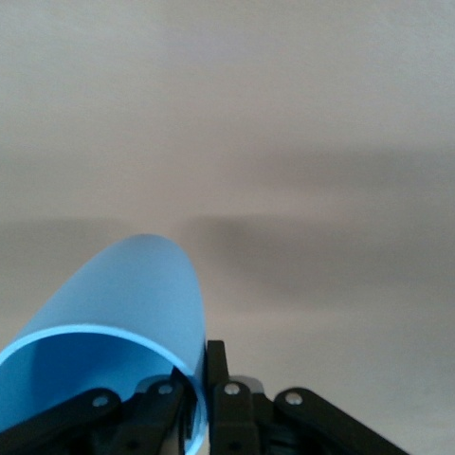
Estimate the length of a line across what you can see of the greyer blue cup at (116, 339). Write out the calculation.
Actual size ≈ 6.4 cm
Edge pixels: (22, 330), (204, 348)
Size in pixels = sqrt((204 - 22)^2 + (348 - 330)^2) = 183 px
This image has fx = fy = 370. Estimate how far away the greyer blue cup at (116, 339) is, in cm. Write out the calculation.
Distance = focal length * actual size / size in pixels = 370 * 6.4 / 183 = 12.9 cm
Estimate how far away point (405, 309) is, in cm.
35.2
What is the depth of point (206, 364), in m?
0.14
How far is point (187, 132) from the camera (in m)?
0.29
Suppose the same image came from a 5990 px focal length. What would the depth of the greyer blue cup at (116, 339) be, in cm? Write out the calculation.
Distance = focal length * actual size / size in pixels = 5990 * 6.4 / 183 = 209.5 cm
